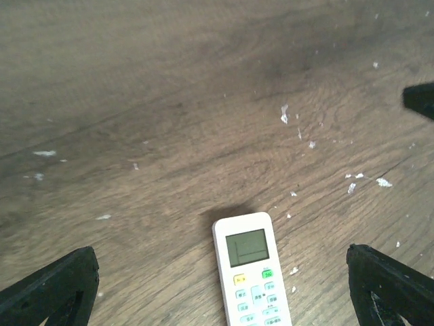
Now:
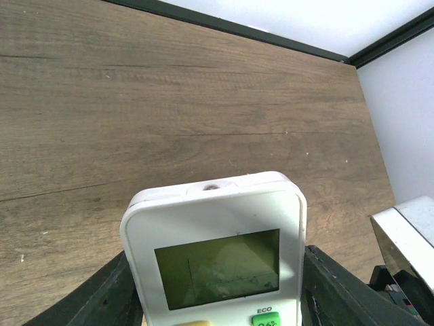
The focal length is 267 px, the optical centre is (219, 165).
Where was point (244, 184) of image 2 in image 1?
moved
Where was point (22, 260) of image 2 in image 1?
[136, 168]
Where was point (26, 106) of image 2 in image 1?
[87, 34]
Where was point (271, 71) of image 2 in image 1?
out of view
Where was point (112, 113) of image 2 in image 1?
[164, 22]
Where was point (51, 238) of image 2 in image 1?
[152, 145]
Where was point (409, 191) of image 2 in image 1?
out of view
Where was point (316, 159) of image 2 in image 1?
[388, 20]
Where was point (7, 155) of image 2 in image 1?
[89, 82]
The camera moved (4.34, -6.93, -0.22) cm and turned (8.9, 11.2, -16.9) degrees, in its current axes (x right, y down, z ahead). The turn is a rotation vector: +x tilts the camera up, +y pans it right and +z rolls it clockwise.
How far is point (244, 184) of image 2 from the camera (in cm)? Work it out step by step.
Same point in image 1: it moved, so can't triangulate
Depth ≈ 7.9 cm
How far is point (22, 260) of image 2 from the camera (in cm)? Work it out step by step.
Same point in image 1: (136, 168)
Lens distortion: small
Without the rotation = (136, 168) rotated by (-8.9, -11.2, 16.9) degrees = (71, 177)
Shift in y = 177 − 260 = -83 px
Pixels from centre = 177 − 165 = 12 px
Depth = (focal length × move down − pixels from centre × move ahead) ÷ shift = (267 × (-6.93) − 12 × (-0.22)) ÷ (-83) = (-1850.31 − (-2.64)) ÷ (-83) = -1847.67 ÷ (-83) = 22.3 cm
